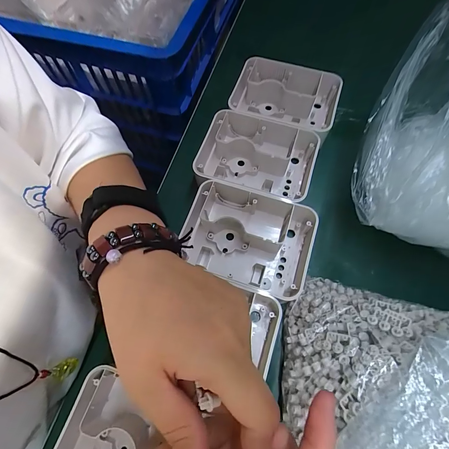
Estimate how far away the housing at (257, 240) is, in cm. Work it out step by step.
Edge pixels: (184, 222), (310, 258)
Actual size ≈ 14.1 cm
Size in the image = √((310 − 184)² + (258 − 222)²) = 131 px
Focal length ≈ 270 px
Distance = focal length × actual size ÷ size in the image = 270 × 14.1 ÷ 131 = 29.1 cm
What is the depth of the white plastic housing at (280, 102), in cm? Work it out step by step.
Edge pixels: (239, 74), (336, 112)
Actual size ≈ 13.5 cm
Size in the image = √((336 − 239)² + (112 − 74)²) = 104 px
Distance = focal length × actual size ÷ size in the image = 270 × 13.5 ÷ 104 = 35.0 cm
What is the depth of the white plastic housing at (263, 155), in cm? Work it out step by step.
Edge pixels: (202, 142), (313, 171)
Actual size ≈ 13.7 cm
Size in the image = √((313 − 202)² + (171 − 142)²) = 115 px
Distance = focal length × actual size ÷ size in the image = 270 × 13.7 ÷ 115 = 32.2 cm
